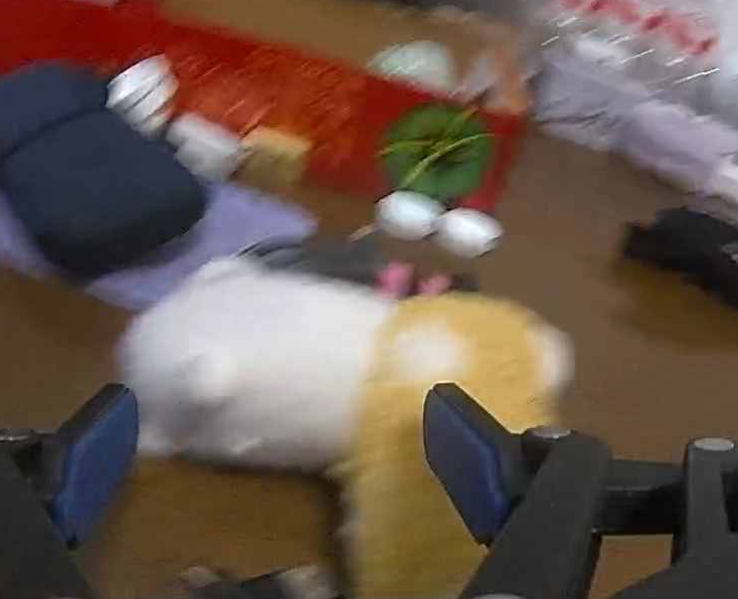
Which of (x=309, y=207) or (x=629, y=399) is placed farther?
(x=309, y=207)

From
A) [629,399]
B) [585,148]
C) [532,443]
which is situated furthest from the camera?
[585,148]

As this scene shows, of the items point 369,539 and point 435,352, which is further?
point 435,352

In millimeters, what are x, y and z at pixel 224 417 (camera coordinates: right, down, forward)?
(-36, 31, 189)

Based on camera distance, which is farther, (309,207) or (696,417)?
(309,207)

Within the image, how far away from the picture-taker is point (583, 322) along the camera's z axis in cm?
35.6

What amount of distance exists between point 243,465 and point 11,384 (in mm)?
76

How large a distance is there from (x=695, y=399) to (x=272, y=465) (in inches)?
8.18

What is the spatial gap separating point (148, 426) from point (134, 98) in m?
0.198

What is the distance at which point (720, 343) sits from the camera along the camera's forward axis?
1.249 ft

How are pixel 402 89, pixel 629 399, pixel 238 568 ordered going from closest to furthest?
1. pixel 238 568
2. pixel 629 399
3. pixel 402 89

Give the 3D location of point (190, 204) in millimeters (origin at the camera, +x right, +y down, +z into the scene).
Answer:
(-66, -35, 270)

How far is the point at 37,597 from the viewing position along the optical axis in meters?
0.059

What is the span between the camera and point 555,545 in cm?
7.3

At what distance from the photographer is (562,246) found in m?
0.425

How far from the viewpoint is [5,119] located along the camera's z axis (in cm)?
28.9

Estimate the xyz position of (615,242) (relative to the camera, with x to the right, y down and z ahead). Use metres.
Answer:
(0.157, -0.033, 0.459)

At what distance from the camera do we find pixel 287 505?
0.691 feet

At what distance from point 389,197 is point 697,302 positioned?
195mm

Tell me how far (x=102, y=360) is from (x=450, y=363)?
120 mm

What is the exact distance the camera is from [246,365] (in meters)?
0.187

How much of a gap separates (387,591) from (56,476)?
89mm

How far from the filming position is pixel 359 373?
7.65 inches
